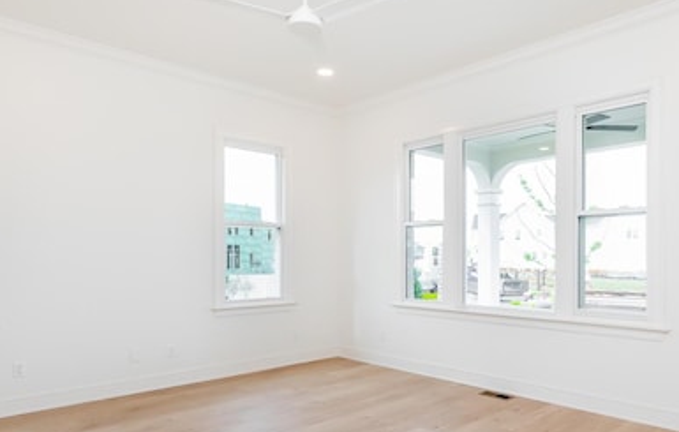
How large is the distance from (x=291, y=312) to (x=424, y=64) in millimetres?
3030

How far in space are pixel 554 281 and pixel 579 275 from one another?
0.21 m

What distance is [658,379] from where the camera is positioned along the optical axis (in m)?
3.46

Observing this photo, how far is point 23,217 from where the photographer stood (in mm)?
4264

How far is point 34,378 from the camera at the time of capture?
13.7 feet

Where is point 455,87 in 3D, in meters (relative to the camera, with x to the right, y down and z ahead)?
(1.18, -1.27, 5.16)

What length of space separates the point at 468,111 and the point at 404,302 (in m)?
2.09

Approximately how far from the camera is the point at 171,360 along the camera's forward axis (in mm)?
4907

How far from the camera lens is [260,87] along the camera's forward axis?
18.6 ft

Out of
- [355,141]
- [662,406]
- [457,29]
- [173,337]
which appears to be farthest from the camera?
[355,141]

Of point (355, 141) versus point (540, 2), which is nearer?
point (540, 2)

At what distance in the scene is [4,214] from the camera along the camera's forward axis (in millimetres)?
4182

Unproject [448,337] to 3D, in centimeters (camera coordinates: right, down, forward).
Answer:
(112, 124, 499)

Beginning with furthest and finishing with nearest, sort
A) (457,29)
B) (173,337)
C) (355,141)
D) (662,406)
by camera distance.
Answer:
(355,141) → (173,337) → (457,29) → (662,406)

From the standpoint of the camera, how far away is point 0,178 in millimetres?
4193

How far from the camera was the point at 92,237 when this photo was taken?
15.0 ft

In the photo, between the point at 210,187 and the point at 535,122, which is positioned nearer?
the point at 535,122

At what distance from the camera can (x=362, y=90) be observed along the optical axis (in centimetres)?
573

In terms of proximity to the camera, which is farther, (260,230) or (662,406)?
(260,230)

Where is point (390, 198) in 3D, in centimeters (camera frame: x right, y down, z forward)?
(59, -18, 575)

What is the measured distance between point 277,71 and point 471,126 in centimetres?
197

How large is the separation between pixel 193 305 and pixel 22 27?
2673mm

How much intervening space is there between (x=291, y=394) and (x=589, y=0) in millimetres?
3960
